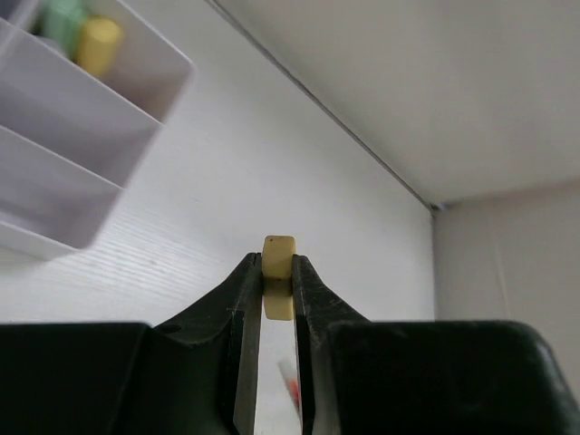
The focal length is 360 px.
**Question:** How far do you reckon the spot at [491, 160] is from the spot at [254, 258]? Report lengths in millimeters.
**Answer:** ~786 mm

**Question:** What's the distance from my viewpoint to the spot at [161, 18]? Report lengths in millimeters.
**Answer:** 414 mm or so.

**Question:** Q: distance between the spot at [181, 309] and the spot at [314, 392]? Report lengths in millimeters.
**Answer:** I'd say 338 mm.

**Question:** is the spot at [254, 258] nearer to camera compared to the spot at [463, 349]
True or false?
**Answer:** false

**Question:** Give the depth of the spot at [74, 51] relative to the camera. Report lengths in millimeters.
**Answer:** Somewhere near 244 mm.

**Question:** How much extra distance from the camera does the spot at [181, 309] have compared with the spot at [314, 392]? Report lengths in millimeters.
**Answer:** The spot at [181, 309] sits 310 mm further back.

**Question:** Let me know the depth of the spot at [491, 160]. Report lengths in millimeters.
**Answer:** That's 765 mm.

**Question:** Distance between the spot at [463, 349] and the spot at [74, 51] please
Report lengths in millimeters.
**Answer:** ~300 mm

